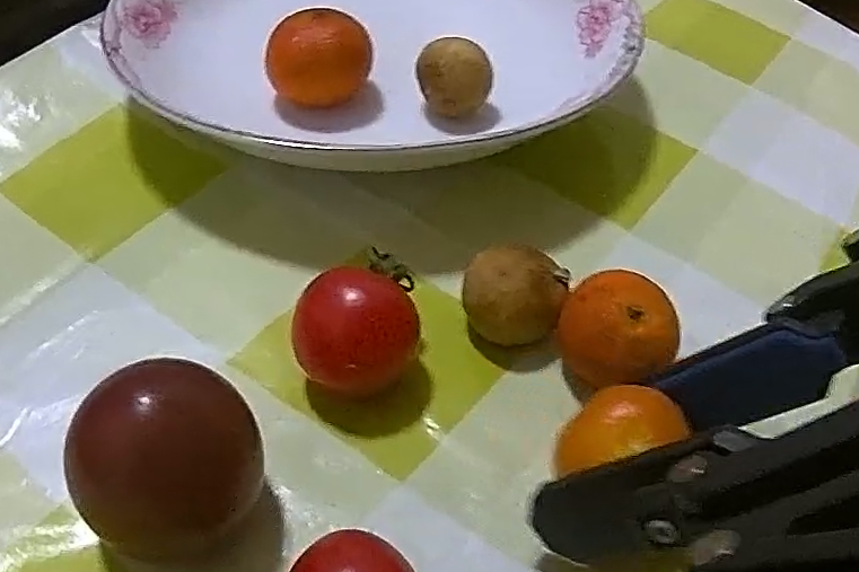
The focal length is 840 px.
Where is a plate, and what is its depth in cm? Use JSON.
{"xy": [171, 12], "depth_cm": 28.7}
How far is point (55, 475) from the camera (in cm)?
19.5
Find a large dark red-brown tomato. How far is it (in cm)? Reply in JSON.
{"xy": [165, 458], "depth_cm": 16.0}
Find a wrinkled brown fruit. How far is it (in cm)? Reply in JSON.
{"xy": [511, 295], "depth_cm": 20.4}
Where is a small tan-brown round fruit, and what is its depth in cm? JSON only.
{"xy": [455, 77], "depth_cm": 24.7}
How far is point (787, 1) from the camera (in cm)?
32.8
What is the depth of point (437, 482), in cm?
19.4
